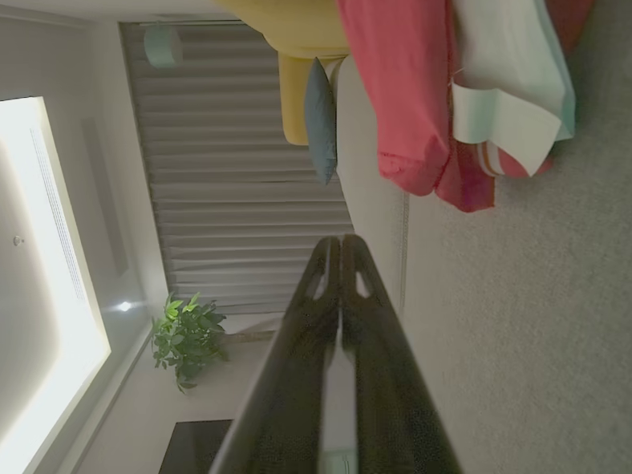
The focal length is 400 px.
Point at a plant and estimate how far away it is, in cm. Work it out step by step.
Position in the image: (188, 330)
Endpoints: (188, 302), (192, 387)
Size in pixels = sqrt((192 - 188)**2 + (387 - 302)**2) = 85 px
Physical size ~ 76.5 cm
Depth = focal length * physical size / size in pixels = 400 * 76.5 / 85 = 360.0 cm
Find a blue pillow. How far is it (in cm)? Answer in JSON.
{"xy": [321, 106], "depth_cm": 177.4}
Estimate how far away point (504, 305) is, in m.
0.22
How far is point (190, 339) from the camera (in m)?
3.59
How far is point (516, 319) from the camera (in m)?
0.21
